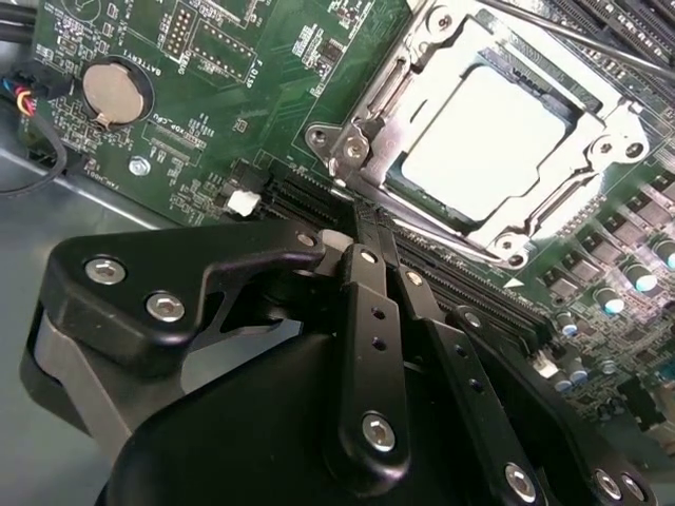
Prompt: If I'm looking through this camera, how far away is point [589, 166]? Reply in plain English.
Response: Point [589, 166] is at a depth of 14.4 centimetres.

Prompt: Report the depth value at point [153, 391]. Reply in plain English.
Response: The camera sees point [153, 391] at a depth of 6.7 centimetres.

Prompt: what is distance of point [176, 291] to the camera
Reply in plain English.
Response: The scene depth at point [176, 291] is 7.4 centimetres.

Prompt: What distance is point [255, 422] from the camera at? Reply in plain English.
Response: From the lens, point [255, 422] is about 6.3 centimetres away.

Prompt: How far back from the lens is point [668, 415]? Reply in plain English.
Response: The estimated depth of point [668, 415] from the camera is 18.8 centimetres.

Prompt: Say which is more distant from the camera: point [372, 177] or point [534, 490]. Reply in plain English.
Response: Depth comparison of point [372, 177] and point [534, 490]: the farther is point [372, 177].

